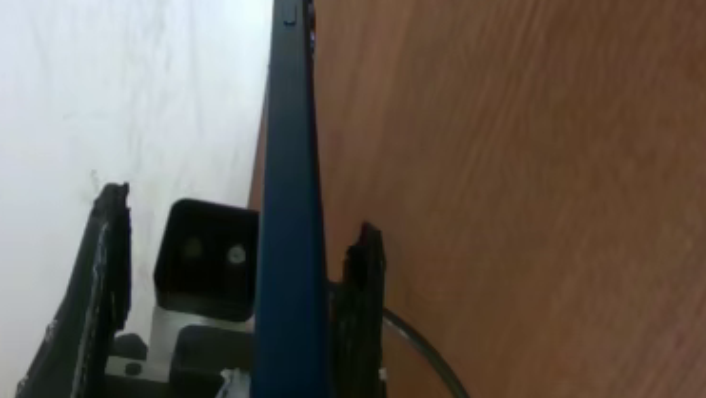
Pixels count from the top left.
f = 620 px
farther object (the point at (387,183) | the point at (39,364)): the point at (387,183)
proximity winner the point at (644,271) vs the point at (368,86): the point at (644,271)
the point at (659,242) depth estimate: 36.2 cm
the point at (592,122) z-depth: 37.2 cm
point-to-point distance the point at (387,183)–the point at (368,86): 8.0 cm
